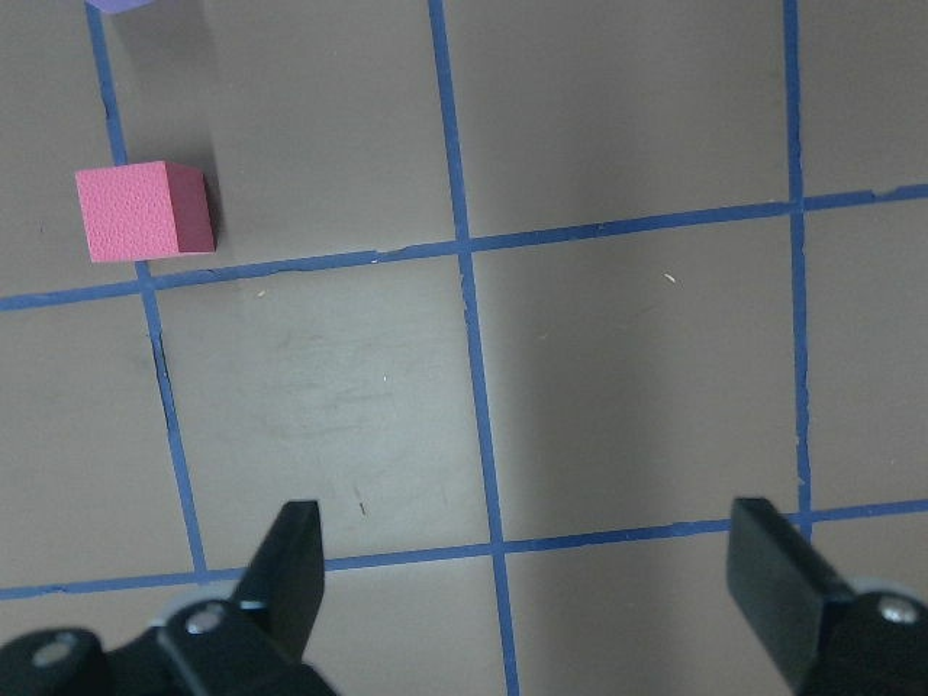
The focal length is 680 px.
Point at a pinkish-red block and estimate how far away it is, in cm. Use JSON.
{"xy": [144, 212], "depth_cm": 44.2}
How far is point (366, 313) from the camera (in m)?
0.509
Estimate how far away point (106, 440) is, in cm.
53.3
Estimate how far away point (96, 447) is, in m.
0.534
